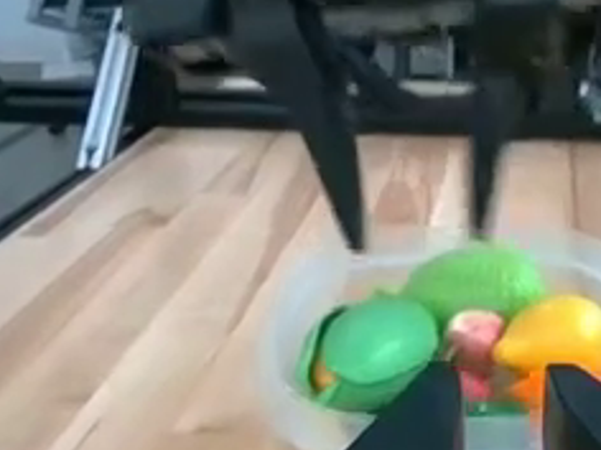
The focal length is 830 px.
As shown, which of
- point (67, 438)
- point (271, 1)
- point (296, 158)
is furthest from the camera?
point (296, 158)

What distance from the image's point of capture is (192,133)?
2.515 feet

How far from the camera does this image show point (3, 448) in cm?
37.7

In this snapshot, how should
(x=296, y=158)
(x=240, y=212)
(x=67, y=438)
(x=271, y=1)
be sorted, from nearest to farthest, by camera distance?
(x=271, y=1), (x=67, y=438), (x=240, y=212), (x=296, y=158)

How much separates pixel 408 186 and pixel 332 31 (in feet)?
1.11

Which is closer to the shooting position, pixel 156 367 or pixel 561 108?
pixel 156 367

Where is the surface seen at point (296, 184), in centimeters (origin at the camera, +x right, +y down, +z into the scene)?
(-0.1, -3.0, 63.6)

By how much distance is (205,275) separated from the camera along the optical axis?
0.51 meters

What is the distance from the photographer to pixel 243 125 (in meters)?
0.77

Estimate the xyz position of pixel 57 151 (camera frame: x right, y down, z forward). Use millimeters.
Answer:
(-200, -61, 748)

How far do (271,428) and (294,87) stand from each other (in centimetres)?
16.0

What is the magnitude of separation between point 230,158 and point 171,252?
0.17 metres

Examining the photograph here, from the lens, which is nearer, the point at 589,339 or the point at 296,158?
the point at 589,339

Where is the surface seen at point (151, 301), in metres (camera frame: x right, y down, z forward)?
(-0.081, 0.043, 0.486)

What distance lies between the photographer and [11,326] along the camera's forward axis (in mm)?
474

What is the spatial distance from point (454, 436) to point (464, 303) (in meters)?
0.29

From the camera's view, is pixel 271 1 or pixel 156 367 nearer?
pixel 271 1

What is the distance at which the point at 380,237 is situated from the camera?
54.1 cm

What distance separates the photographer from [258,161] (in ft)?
2.27

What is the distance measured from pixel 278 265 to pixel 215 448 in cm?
16.9

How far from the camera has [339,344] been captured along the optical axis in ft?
1.09

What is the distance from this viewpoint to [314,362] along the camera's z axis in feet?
1.08

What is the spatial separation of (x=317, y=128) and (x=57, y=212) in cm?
37.9
